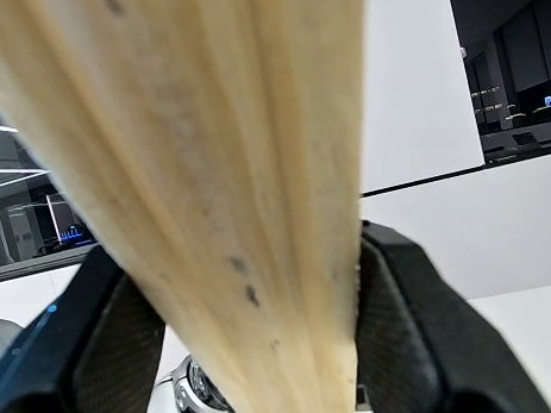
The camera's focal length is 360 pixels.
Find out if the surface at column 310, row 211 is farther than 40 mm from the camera Yes
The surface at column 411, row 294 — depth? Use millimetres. 61
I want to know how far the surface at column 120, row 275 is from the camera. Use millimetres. 67
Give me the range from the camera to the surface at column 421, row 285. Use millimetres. 64
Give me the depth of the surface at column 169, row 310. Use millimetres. 73
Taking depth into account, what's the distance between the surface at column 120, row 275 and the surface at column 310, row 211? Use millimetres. 37
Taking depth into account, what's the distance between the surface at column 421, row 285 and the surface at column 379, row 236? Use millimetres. 15
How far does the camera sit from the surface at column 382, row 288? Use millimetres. 66
